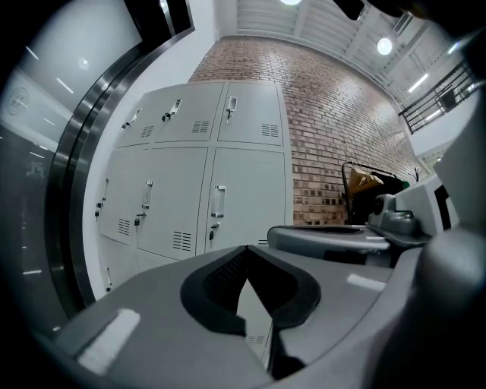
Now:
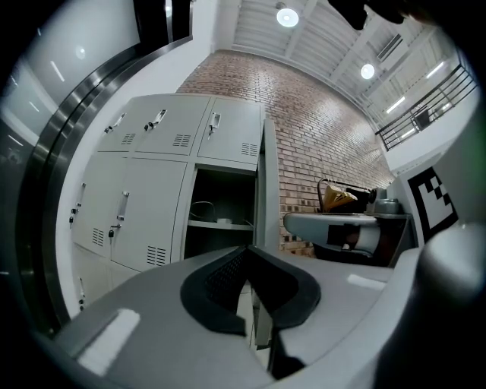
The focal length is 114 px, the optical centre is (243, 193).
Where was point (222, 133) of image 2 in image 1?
[240, 116]
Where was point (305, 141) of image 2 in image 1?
[326, 122]
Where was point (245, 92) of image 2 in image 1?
[258, 75]
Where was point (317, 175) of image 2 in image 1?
[341, 157]
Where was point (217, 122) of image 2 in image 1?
[234, 106]
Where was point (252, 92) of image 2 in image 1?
[265, 74]
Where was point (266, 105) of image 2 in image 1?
[281, 87]
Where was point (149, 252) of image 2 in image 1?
[175, 237]
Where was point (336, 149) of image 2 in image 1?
[359, 130]
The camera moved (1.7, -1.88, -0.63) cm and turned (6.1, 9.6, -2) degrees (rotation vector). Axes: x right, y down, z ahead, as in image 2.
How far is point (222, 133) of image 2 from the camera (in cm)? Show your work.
Match in image 1: (240, 116)
Lens distortion: too large to triangulate
Estimated depth ≈ 47.2 cm
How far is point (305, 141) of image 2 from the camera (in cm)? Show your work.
Match in image 1: (326, 122)
Lens distortion: too large to triangulate
Estimated depth ≈ 117.9 cm
